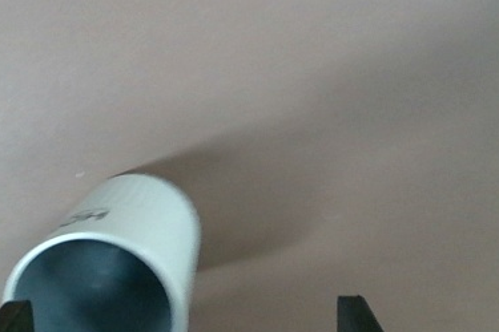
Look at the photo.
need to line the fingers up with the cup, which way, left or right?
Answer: left
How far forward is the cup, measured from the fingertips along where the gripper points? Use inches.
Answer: 4.4
